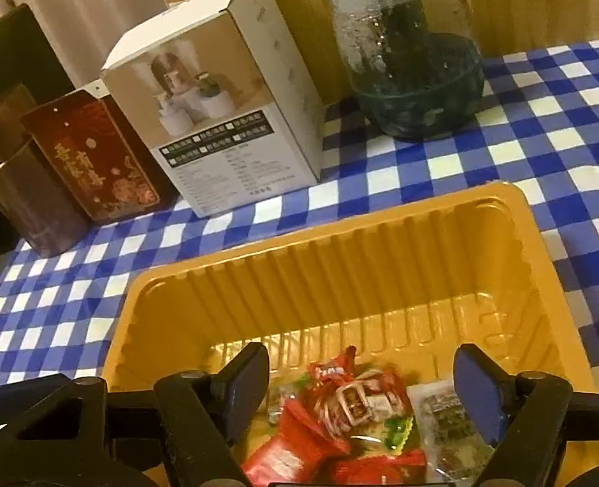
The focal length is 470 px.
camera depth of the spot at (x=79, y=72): 140.2 centimeters
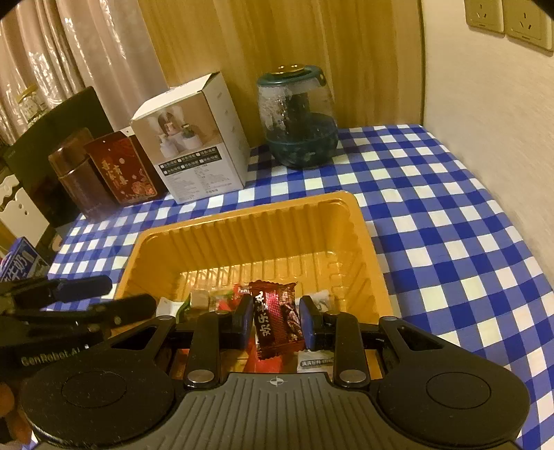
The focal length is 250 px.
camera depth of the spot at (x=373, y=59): 37.7 centimeters
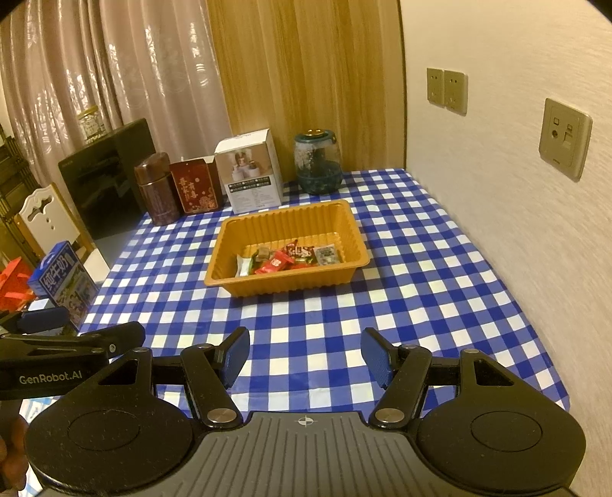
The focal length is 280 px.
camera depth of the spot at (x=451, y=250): 52.0 centimeters
